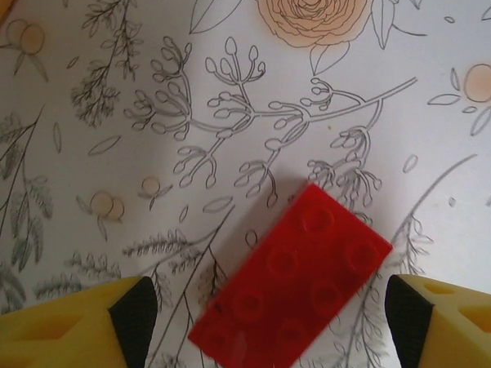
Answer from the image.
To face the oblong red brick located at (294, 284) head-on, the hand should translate 0.007 metres right and 0.001 metres up.
